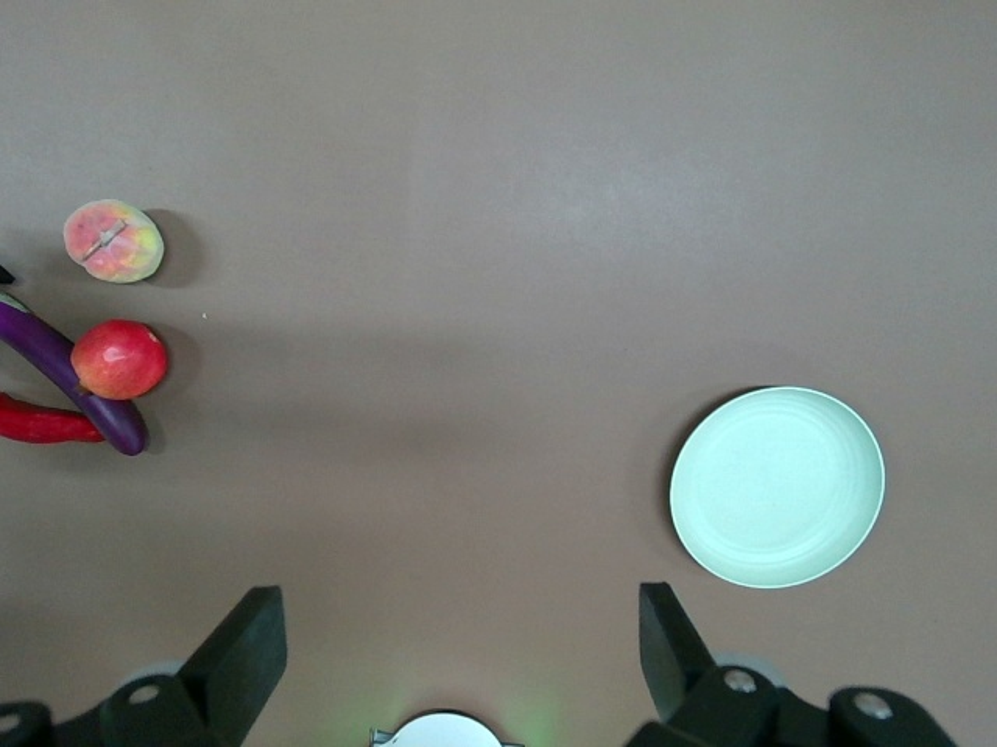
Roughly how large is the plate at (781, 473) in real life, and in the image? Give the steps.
Physical size ≈ 22.6 cm
Edge pixels: (672, 487), (884, 487)
Apparent size = 884 − 672 = 212 px
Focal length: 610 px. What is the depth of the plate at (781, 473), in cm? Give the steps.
Distance from the camera = focal length × physical size / apparent size = 610 × 22.6 / 212 = 65.0 cm
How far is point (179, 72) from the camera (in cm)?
58.1
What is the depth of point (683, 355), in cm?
62.6
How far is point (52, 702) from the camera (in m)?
0.73
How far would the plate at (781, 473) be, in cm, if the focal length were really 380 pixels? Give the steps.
Distance from the camera = focal length × physical size / apparent size = 380 × 22.6 / 212 = 40.5 cm
